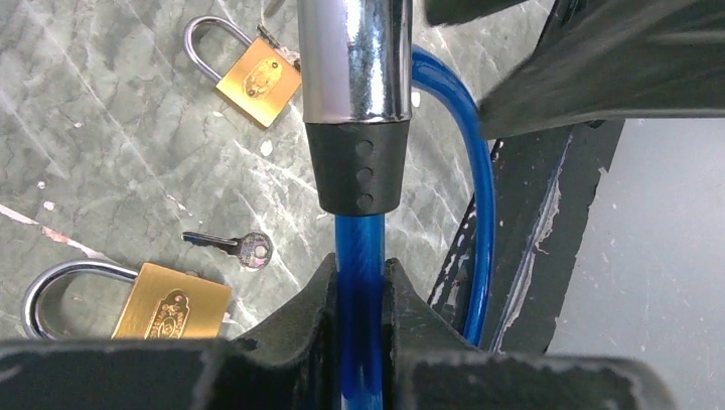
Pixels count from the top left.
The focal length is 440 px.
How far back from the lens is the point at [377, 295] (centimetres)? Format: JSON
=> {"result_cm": 10.6}
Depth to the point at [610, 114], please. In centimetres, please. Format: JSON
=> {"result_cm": 9.6}
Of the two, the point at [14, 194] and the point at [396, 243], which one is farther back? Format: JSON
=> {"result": "point at [396, 243]"}
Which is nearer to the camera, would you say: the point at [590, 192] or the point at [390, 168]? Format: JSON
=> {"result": "point at [390, 168]"}
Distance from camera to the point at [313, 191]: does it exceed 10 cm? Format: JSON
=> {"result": true}
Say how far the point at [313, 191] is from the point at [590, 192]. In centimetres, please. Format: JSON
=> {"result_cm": 25.5}
